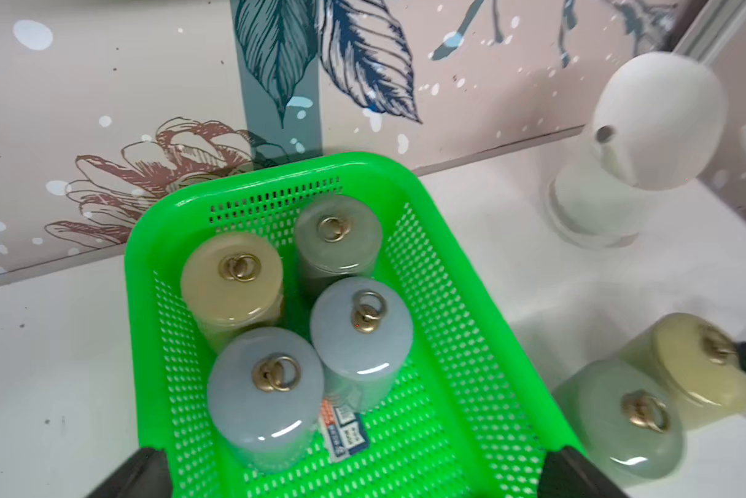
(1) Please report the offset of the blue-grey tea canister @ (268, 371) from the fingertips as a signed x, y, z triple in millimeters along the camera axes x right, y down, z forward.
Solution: (-60, 40, 186)
